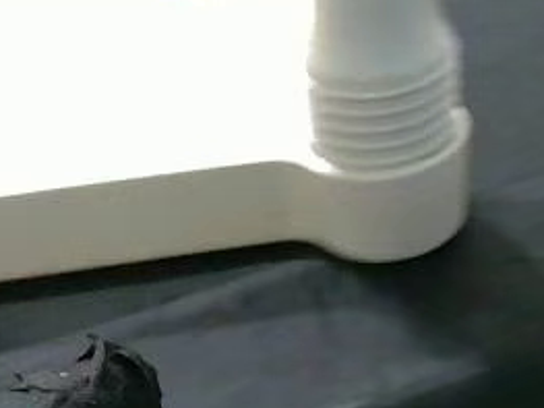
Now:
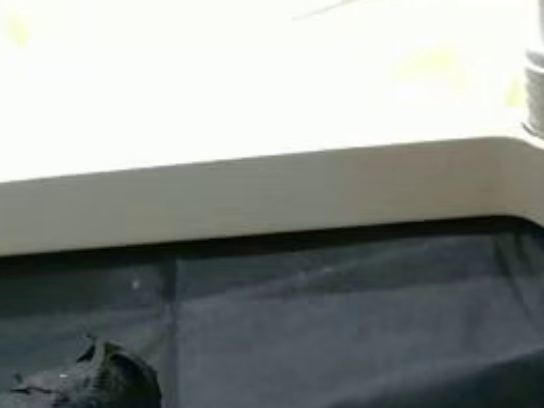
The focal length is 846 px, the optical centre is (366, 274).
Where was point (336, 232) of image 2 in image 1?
[123, 260]
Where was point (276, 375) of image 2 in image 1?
out of view
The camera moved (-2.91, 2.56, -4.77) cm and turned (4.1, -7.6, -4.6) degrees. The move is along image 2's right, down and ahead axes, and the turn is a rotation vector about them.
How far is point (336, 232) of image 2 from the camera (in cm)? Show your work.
Same point in image 1: (123, 260)
Lens distortion: small
With the camera's turn undone = (123, 260) rotated by (-4.1, 7.6, 4.6) degrees = (240, 306)
Disparity in x = 240 - 336 = -96 px
Pixels from centre = 240 - 366 = -126 px
Depth = (focal length · move right - pixels from centre · move ahead) / disparity = (846 · (-2.91) - (-126) · (-4.77)) / (-96) = (-2461.86 - 601.02) / (-96) = -3062.88 / (-96) = 31.9 cm
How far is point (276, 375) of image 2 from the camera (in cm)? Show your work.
Same point in image 1: out of view, so can't triangulate
Depth by eye ≈ 26.3 cm
